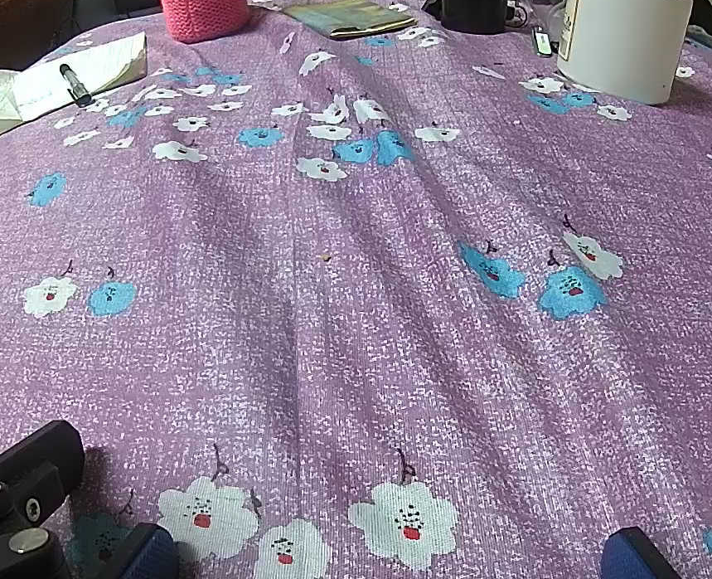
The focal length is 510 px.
Input: the depth at point (440, 293)? Use centimetres.
Output: 15.8 cm
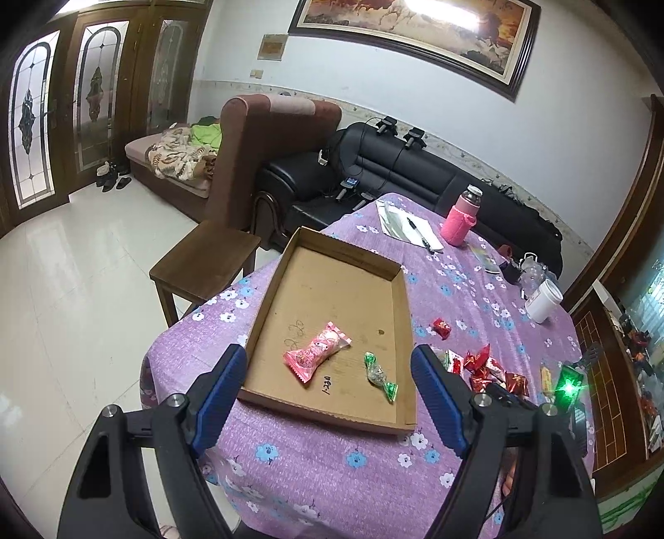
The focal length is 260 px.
Input: the depth at point (491, 146)? Use centimetres.
Output: 132.4 cm
